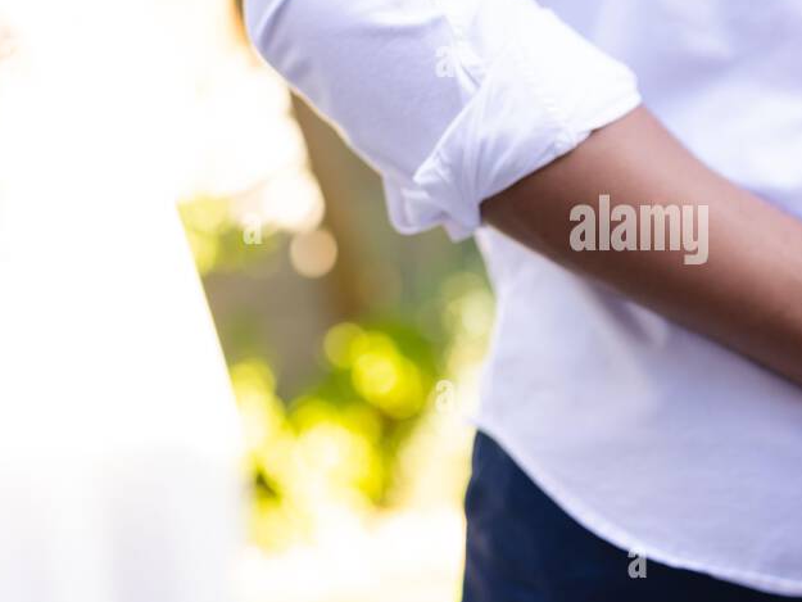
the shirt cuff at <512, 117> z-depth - 1.16 m
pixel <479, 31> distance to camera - 1.16 m
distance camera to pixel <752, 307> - 1.19 m
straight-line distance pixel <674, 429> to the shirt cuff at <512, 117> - 0.19 m
